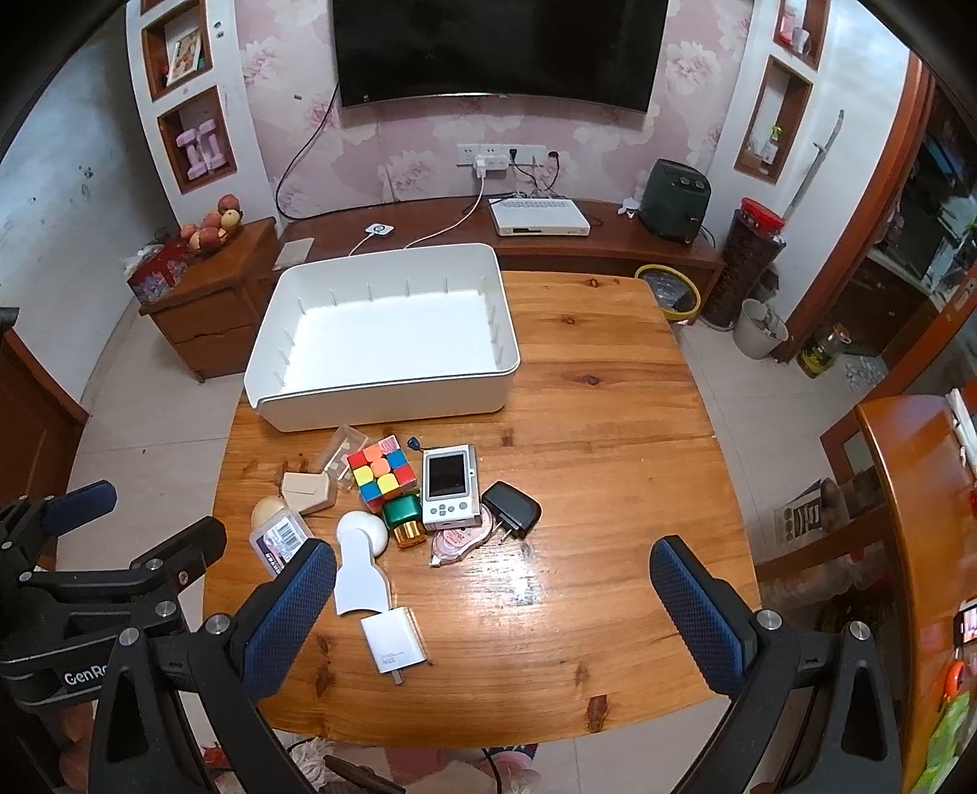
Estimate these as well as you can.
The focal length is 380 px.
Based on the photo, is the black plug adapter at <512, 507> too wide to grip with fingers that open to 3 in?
no

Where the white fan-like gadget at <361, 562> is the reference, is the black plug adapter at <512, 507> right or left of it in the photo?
right

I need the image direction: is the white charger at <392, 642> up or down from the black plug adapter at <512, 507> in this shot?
down

